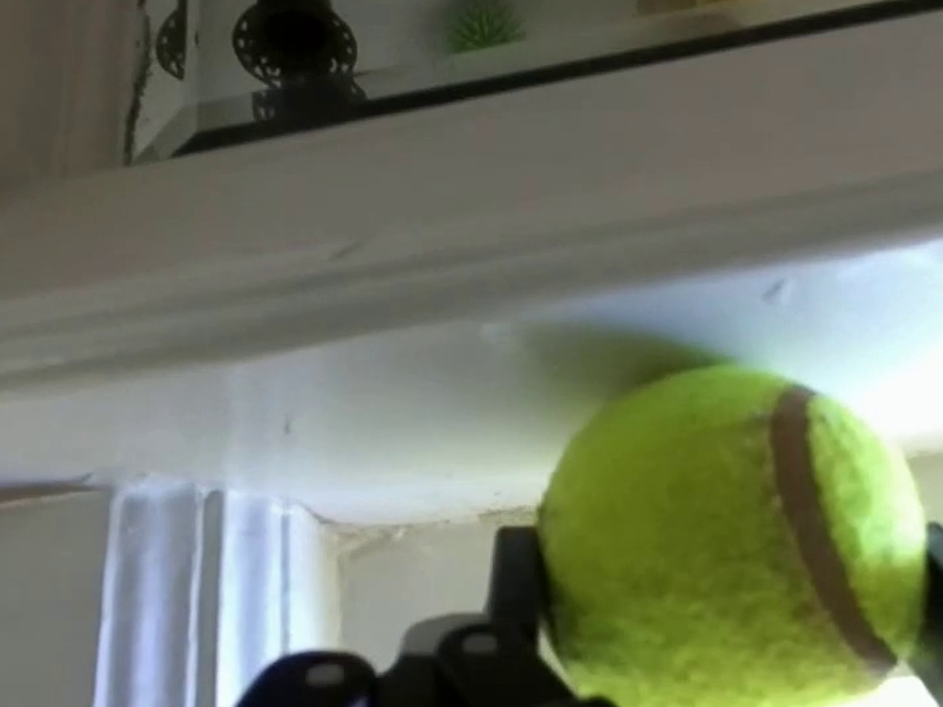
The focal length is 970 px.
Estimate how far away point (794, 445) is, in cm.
14.0
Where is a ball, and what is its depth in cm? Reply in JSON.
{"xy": [712, 560], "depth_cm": 13.5}
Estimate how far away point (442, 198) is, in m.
0.184
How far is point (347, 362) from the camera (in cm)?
15.9
